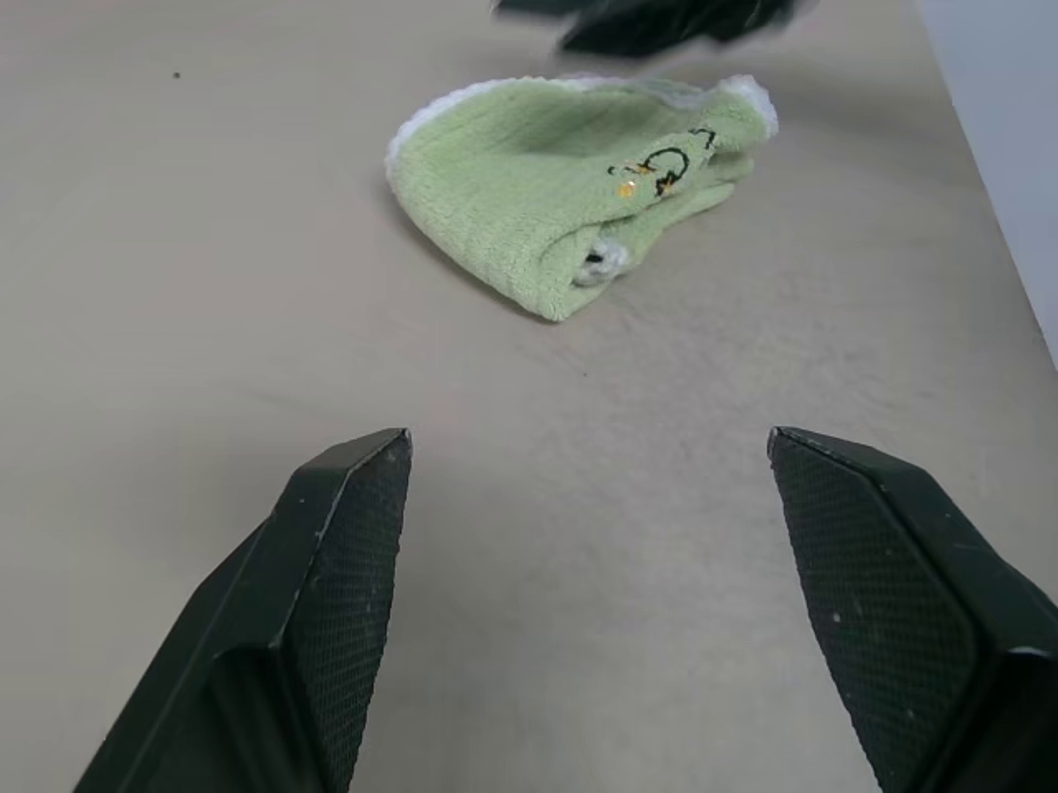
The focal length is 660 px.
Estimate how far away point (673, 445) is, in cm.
22.1
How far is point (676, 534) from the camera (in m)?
0.201
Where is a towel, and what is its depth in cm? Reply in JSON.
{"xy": [572, 184], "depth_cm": 26.7}
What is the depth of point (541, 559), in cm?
19.4
